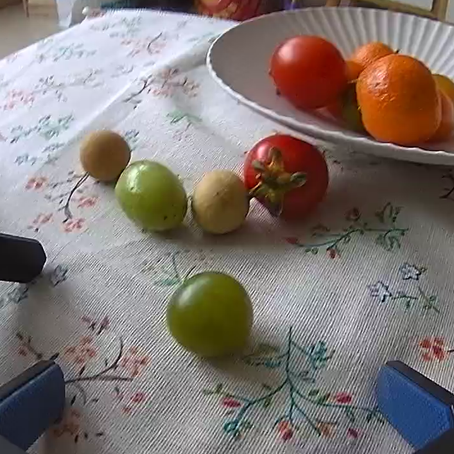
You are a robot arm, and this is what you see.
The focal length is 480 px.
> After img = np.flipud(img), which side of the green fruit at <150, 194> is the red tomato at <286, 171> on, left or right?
right
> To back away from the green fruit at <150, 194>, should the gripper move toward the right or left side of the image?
right
